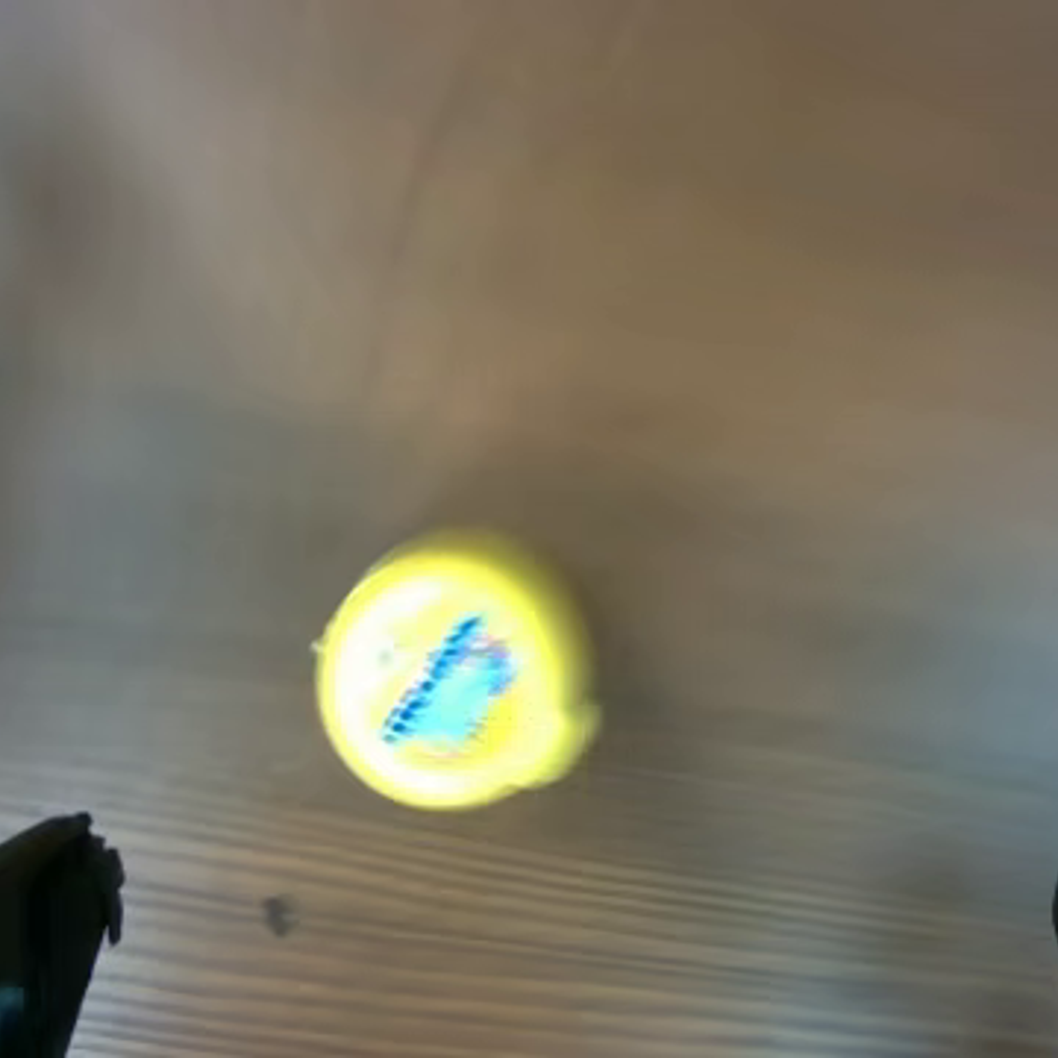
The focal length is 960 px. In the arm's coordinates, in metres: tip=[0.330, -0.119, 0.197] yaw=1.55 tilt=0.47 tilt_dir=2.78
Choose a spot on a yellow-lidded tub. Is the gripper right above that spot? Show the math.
Yellow-lidded tub: pixel (454, 645)
Going straight down, the gripper lands at: (480, 654)
Error right in the picture ~ -0.006 m
Error up in the picture ~ 0.003 m
Picture right, in the arm's axes = (cos(yaw), sin(yaw)) = (cos(1.55), sin(1.55)) = (0.021, 1.000)
Picture up, in the arm's axes = (-sin(yaw), cos(yaw)) = (-1.000, 0.021)
Move = error right * picture right + error up * picture up = -0.006 * (0.021, 1.000) + 0.003 * (-1.000, 0.021) = (-0.003, -0.006) m
Goal = tip + move = (0.330, -0.119) + (-0.003, -0.006) = (0.327, -0.125) m
Distance to move = sqrt((-0.003)**2 + (-0.006)**2) = 0.007 m
Lined up (within 0.02 m)? 0.007 < 0.02, so yes
